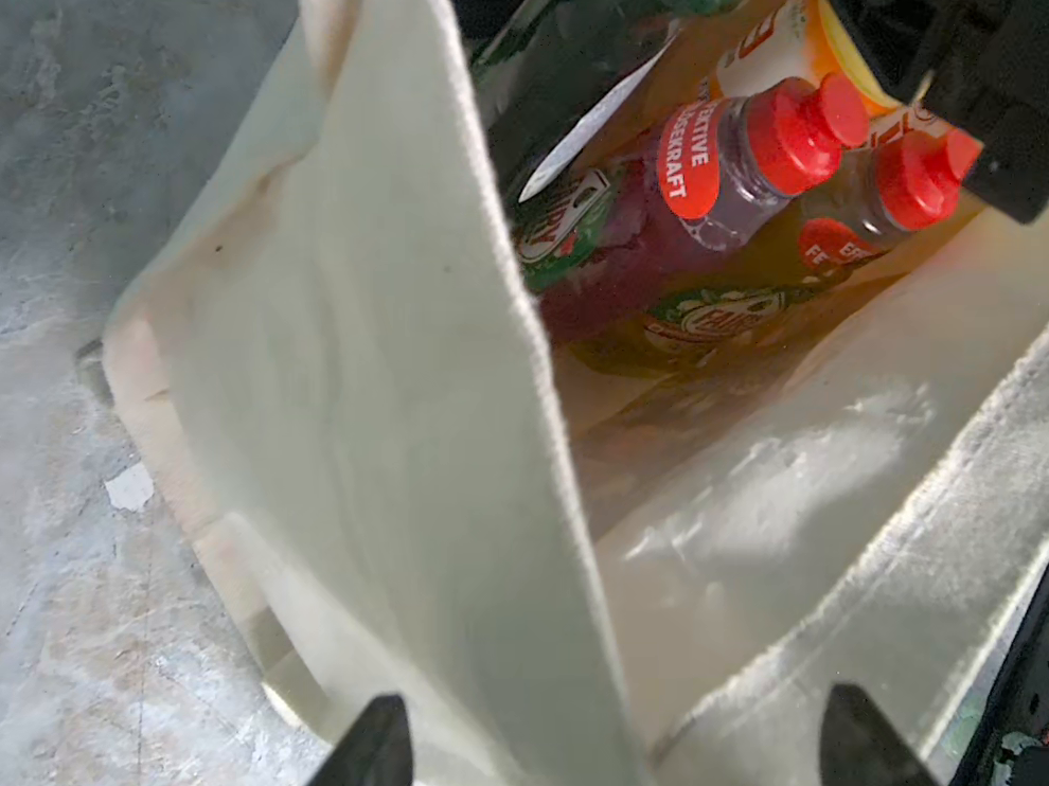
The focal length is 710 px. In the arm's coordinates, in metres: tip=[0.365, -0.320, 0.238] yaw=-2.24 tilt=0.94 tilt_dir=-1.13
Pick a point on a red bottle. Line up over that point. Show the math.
Red bottle: at (642, 224)
Spot straight below the gripper: (310, 629)
Gap right in the picture: about 0.075 m
Gap up in the picture: about 0.128 m
Picture right, in the arm's axes = (cos(yaw), sin(yaw)) = (cos(-2.24), sin(-2.24)) = (-0.620, -0.784)
Picture up, in the arm's axes = (-sin(yaw), cos(yaw)) = (0.784, -0.620)
Move = gap right * picture right + gap up * picture up = 0.075 * (-0.620, -0.784) + 0.128 * (0.784, -0.620) = (0.054, -0.138) m
New position = tip + move = (0.365, -0.320) + (0.054, -0.138) = (0.419, -0.458) m
Distance to move = sqrt(0.054^2 + (-0.138)^2) = 0.148 m
Lined up before moving (within 0.02 m)? 0.148 >= 0.02, so no
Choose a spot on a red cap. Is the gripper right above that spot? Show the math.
Red cap: at (805, 122)
Spot straight below the gripper: (310, 629)
Gap right in the picture: about 0.089 m
Gap up in the picture: about 0.136 m
Picture right, in the arm's axes = (cos(yaw), sin(yaw)) = (cos(-2.24), sin(-2.24)) = (-0.620, -0.784)
Picture up, in the arm's axes = (-sin(yaw), cos(yaw)) = (0.784, -0.620)
Move = gap right * picture right + gap up * picture up = 0.089 * (-0.620, -0.784) + 0.136 * (0.784, -0.620) = (0.051, -0.154) m
New position = tip + move = (0.365, -0.320) + (0.051, -0.154) = (0.416, -0.474) m
Distance to move = sqrt(0.051^2 + (-0.154)^2) = 0.162 m
Lined up (within 0.02 m)? 0.162 >= 0.02, so no
